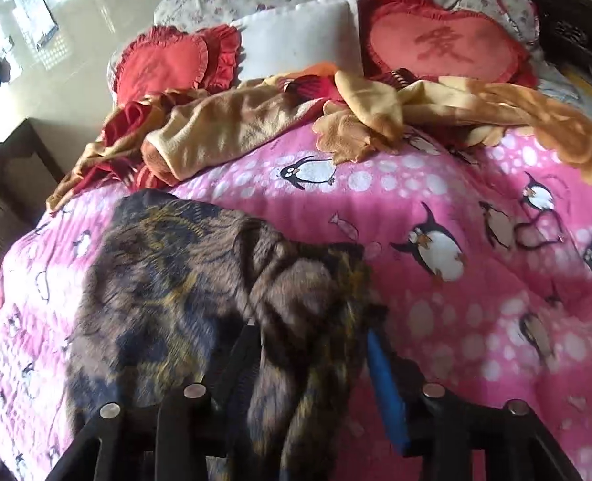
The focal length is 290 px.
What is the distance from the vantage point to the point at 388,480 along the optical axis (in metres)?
0.13

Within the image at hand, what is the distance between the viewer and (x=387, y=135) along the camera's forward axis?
0.25 meters

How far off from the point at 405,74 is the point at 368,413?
1.448 ft

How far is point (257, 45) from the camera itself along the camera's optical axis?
545 millimetres

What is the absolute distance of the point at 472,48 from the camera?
44.7 cm

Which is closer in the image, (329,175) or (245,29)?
(329,175)

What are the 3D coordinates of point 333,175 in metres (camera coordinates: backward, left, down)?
(-0.238, -0.030, -0.054)

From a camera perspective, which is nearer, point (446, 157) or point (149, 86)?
point (446, 157)

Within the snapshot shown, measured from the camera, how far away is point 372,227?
0.21 metres

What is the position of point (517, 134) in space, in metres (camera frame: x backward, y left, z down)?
(-0.267, -0.267, -0.135)

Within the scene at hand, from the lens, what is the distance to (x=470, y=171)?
0.945 ft

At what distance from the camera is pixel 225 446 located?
61mm

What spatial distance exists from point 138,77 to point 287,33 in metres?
0.40

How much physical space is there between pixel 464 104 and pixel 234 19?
2.080 feet

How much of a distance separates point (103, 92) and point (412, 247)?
1.49 metres

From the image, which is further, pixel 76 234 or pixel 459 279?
pixel 76 234

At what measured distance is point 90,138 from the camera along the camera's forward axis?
1244 millimetres

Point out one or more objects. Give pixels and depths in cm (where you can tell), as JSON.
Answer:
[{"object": "red heart-shaped cushions", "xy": [444, 46], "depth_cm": 47.3}, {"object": "dark brown-and-blue patterned garment", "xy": [191, 284]}]
